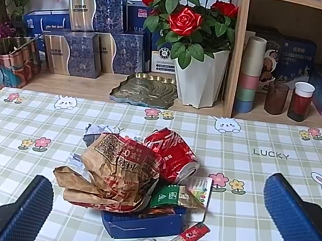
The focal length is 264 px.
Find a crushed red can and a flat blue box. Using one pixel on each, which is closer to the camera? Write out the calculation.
Crushed red can: at (172, 154), depth: about 48.4 cm
Flat blue box: at (144, 221), depth: about 37.7 cm
Depths: 37.7 < 48.4
Answer: flat blue box
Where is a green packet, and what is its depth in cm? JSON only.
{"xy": [170, 197], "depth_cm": 40.9}
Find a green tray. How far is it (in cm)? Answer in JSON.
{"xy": [142, 88], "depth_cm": 90.9}
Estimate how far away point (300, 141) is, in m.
0.631
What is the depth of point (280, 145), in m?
0.616
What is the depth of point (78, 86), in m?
0.911
